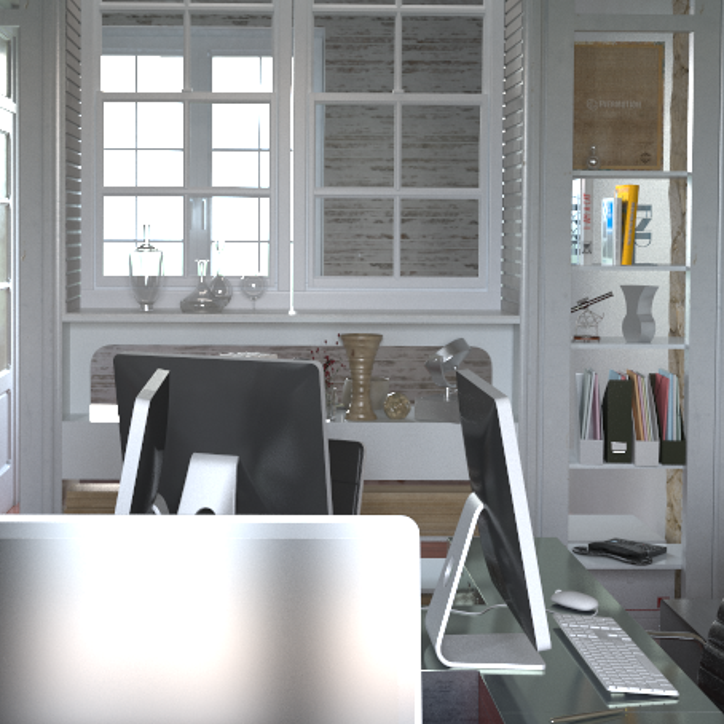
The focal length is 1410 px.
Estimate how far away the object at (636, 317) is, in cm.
473.0
